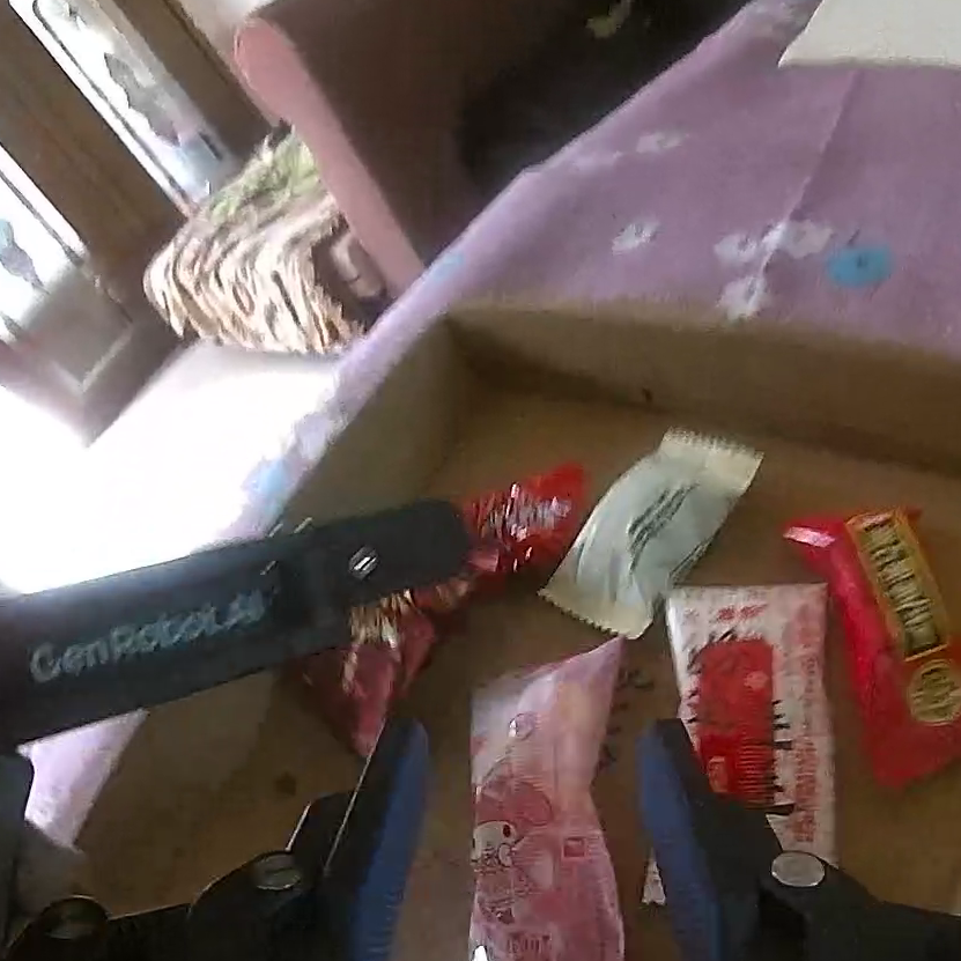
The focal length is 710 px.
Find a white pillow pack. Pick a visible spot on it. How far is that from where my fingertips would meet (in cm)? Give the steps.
Where the fingertips would meet: pixel (529, 747), depth ≈ 12.9 cm
White pillow pack: pixel (657, 532), depth ≈ 17.0 cm
Forward = object depth − fingertip depth = 17.0 − 12.9 = 4.1 cm
Right of the fingertips ≈ 3.1 cm
Down from the fingertips ≈ -4.1 cm
Total distance = √(forward² + right² + down²) = √(4.1² + 3.1² + (-4.1)²) = 6.6 cm
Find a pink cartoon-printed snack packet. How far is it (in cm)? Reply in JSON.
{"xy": [547, 844], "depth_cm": 13.4}
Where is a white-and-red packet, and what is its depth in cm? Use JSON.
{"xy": [755, 682], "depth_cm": 14.2}
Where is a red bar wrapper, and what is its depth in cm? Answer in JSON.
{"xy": [906, 648], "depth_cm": 12.9}
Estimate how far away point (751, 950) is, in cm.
6.8
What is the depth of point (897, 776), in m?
0.123
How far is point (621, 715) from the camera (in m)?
0.163
